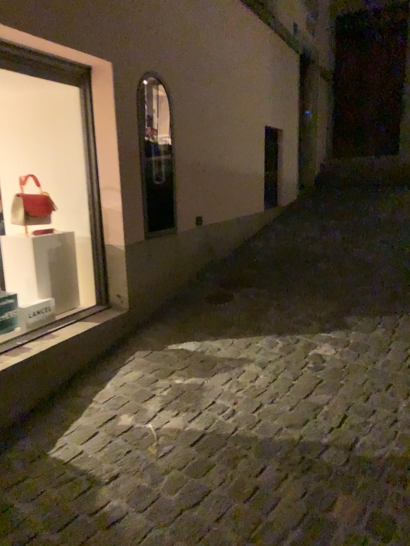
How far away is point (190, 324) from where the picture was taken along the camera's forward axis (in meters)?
2.91

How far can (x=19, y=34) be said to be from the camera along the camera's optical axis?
2092mm

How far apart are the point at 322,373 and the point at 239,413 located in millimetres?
515

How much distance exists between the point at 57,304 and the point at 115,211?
0.68 metres

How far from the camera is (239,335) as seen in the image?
8.92 ft

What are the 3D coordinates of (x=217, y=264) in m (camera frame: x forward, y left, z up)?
(4.00, -0.12, 0.02)

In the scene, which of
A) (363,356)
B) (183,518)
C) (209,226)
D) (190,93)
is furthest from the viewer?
(209,226)

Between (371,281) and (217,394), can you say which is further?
(371,281)

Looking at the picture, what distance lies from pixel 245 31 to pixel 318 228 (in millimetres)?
2136

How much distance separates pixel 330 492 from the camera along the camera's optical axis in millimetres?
1541

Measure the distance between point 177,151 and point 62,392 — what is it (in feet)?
6.40

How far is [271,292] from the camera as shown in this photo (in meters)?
3.28

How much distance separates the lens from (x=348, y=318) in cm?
277

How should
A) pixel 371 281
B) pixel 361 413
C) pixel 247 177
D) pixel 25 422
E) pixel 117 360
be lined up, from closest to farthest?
pixel 361 413 < pixel 25 422 < pixel 117 360 < pixel 371 281 < pixel 247 177

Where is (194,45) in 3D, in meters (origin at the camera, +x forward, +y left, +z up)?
(3.51, 0.08, 1.73)

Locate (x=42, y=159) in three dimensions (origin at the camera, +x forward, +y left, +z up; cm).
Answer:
(299, 107, 71)

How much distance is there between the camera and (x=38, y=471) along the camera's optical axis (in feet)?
5.78

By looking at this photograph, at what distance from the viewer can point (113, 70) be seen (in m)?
2.62

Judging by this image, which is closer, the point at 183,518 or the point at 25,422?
the point at 183,518

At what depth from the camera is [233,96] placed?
14.0 feet

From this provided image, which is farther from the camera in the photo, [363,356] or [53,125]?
[53,125]

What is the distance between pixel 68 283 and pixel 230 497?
1744mm

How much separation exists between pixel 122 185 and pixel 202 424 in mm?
1531
